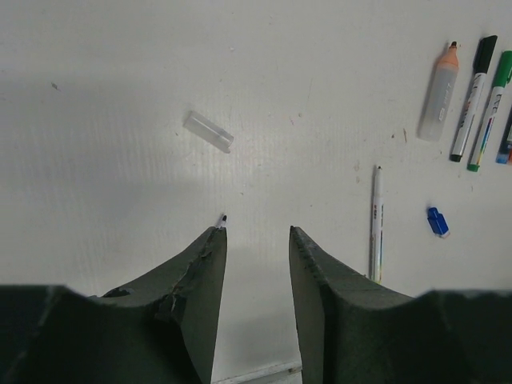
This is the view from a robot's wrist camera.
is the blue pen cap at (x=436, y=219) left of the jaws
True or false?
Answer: false
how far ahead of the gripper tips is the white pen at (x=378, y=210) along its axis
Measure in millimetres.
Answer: About 120 millimetres, forward only.
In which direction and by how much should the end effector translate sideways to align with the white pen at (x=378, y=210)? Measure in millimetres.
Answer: Around 127 millimetres to the right.
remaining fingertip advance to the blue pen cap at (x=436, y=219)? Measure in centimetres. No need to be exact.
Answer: The blue pen cap at (x=436, y=219) is 13 centimetres ahead.
